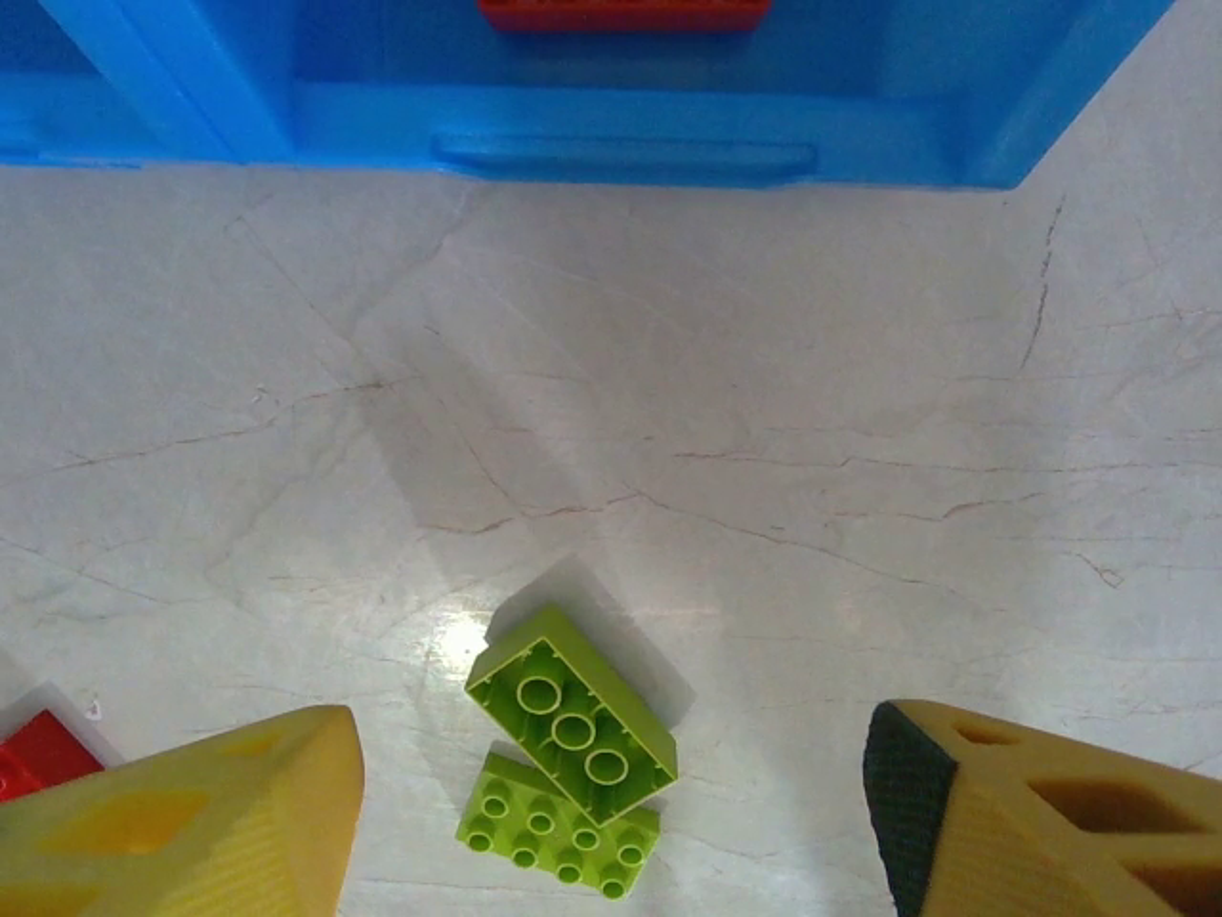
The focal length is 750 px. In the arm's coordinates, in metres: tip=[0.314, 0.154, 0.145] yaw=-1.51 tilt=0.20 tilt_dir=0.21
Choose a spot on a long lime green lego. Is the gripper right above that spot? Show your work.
Long lime green lego: pixel (541, 679)
Going straight down, the gripper lands at: (624, 465)
Gap right in the picture ≈ -0.025 m
Gap up in the picture ≈ -0.060 m
Picture right, in the arm's axes = (cos(yaw), sin(yaw)) = (cos(-1.51), sin(-1.51)) = (0.061, -0.998)
Picture up, in the arm's axes = (-sin(yaw), cos(yaw)) = (0.998, 0.061)
Move = gap right * picture right + gap up * picture up = -0.025 * (0.061, -0.998) + (-0.060) * (0.998, 0.061) = (-0.061, 0.021) m
Goal = tip + move = (0.314, 0.154) + (-0.061, 0.021) = (0.253, 0.175) m
Length of the move = sqrt((-0.061)^2 + 0.021^2) = 0.065 m
Lined up (within 0.02 m)? 0.065 >= 0.02, so no
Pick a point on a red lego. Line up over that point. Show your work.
Red lego: pixel (44, 755)
Going straight down, the gripper lands at: (624, 465)
Gap right in the picture ≈ -0.195 m
Gap up in the picture ≈ -0.098 m
Picture right, in the arm's axes = (cos(yaw), sin(yaw)) = (cos(-1.51), sin(-1.51)) = (0.061, -0.998)
Picture up, in the arm's axes = (-sin(yaw), cos(yaw)) = (0.998, 0.061)
Move = gap right * picture right + gap up * picture up = -0.195 * (0.061, -0.998) + (-0.098) * (0.998, 0.061) = (-0.110, 0.189) m
Goal = tip + move = (0.314, 0.154) + (-0.110, 0.189) = (0.204, 0.343) m
Length of the move = sqrt((-0.110)^2 + 0.189^2) = 0.219 m
Lined up already (within 0.02 m)? 0.219 >= 0.02, so no
